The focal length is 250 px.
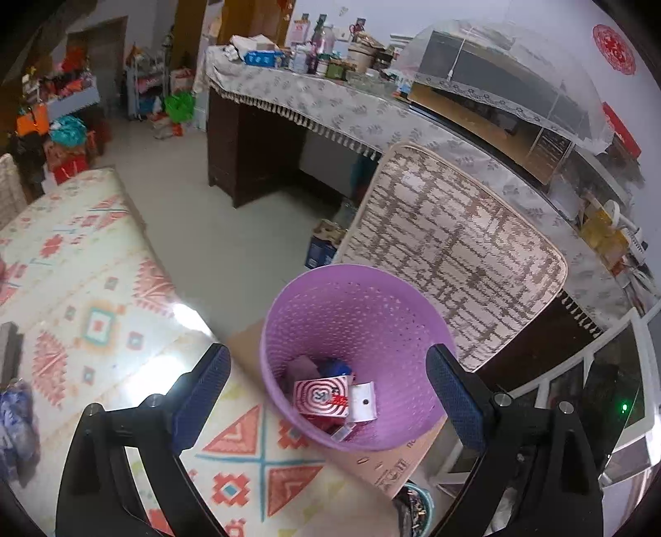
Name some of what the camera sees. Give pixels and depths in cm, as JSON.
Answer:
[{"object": "lilac perforated plastic waste basket", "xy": [364, 326], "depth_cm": 37.7}, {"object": "flat brown cardboard sheet", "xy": [397, 465], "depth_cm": 36.1}]

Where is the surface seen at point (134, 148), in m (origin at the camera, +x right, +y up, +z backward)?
(-1.995, 1.292, -1.787)

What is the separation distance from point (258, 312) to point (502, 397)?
3.655ft

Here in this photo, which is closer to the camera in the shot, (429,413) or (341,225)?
(429,413)

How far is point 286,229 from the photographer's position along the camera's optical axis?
147.9cm

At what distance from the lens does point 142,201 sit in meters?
1.362

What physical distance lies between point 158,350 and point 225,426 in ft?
0.317

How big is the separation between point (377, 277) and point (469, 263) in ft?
0.669

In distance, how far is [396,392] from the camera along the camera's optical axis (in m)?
0.330

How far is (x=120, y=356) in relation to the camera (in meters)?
0.177

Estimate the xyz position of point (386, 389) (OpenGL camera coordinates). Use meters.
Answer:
(0.088, -0.176, -0.356)

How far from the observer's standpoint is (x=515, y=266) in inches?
13.71

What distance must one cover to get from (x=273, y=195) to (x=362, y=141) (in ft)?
3.486

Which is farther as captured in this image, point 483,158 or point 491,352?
point 483,158

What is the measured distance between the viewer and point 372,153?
752 millimetres

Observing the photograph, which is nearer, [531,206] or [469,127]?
[531,206]

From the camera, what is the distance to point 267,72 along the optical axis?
788 mm

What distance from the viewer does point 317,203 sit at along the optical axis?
1712mm
